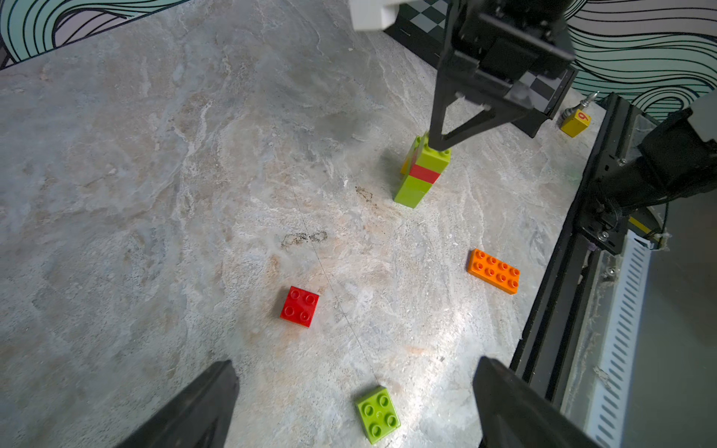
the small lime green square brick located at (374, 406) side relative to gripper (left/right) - Right
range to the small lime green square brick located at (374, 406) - 10 inches
